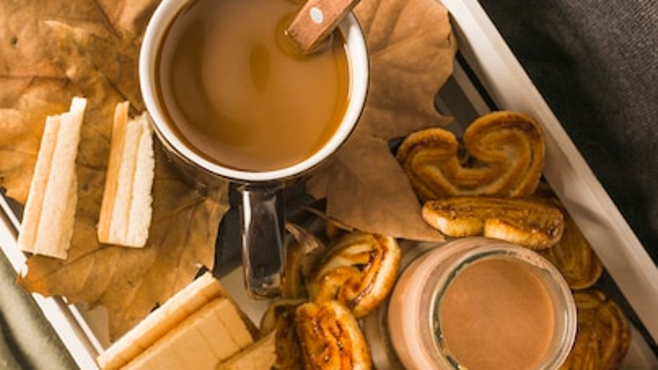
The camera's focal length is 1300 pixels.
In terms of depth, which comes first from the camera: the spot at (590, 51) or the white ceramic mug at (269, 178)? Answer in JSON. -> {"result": "white ceramic mug at (269, 178)"}
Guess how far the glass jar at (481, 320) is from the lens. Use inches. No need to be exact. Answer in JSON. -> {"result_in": 20}
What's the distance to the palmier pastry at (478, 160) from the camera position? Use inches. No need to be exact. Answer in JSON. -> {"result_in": 21}
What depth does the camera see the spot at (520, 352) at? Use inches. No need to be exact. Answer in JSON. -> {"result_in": 20}
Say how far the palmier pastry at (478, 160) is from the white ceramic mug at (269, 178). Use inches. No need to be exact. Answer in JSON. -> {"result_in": 4}
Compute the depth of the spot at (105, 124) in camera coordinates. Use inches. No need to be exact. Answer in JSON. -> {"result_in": 20}
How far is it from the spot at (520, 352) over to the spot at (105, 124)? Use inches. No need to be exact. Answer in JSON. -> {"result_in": 7}
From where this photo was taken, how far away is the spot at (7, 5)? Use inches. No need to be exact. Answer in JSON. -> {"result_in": 20}
